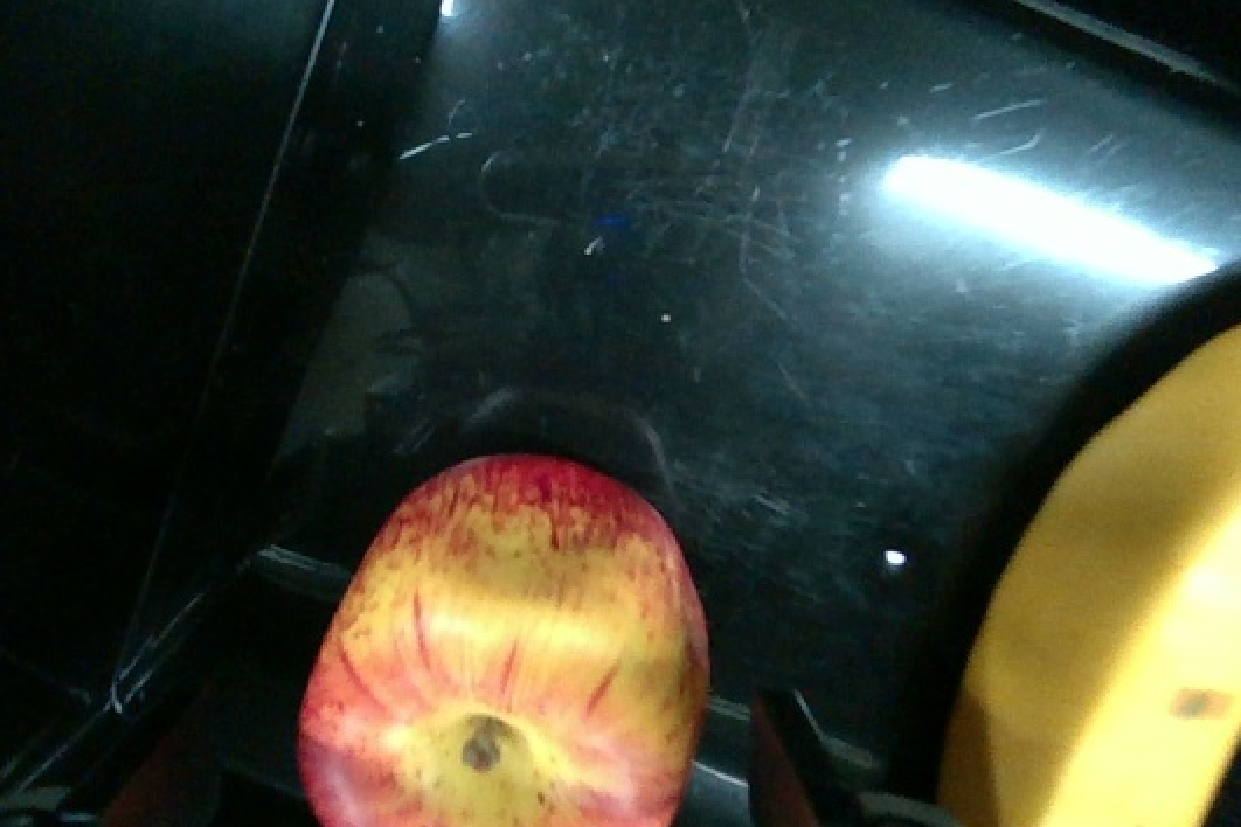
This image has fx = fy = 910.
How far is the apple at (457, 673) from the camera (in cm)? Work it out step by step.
Actual size ≈ 5.9 cm
Endpoints: (328, 630), (692, 751)
Size in pixels = √((692 - 328)² + (751 - 630)²) = 384 px
Depth = focal length × actual size / size in pixels = 910 × 5.9 / 384 = 14.0 cm
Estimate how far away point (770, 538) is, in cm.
19.0
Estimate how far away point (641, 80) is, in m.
0.172
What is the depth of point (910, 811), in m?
0.114
